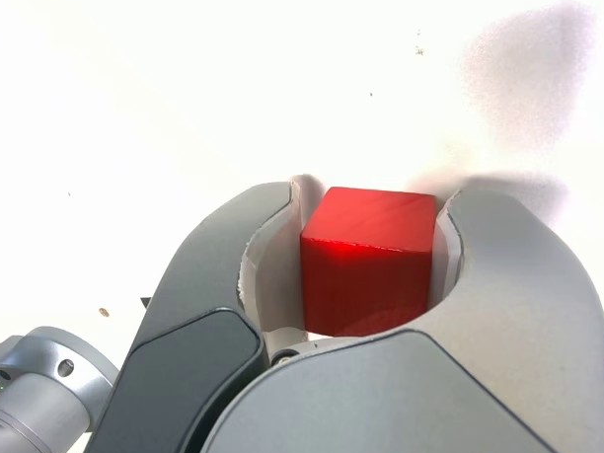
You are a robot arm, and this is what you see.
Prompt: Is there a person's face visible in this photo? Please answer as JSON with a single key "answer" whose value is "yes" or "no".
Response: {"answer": "no"}

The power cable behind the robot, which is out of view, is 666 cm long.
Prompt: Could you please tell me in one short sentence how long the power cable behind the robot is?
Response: The power cable behind the robot is 666 cm long.

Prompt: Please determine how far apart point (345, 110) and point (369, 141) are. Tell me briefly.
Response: Estimated: 1.4 centimetres.

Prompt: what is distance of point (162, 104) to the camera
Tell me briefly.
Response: Somewhere near 16.1 centimetres.

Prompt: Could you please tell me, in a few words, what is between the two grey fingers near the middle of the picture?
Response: A red cube

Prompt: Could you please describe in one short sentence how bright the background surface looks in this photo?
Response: The background surface is very bright and looks overexposed.

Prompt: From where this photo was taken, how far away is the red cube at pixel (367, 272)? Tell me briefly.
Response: About 11.4 centimetres.

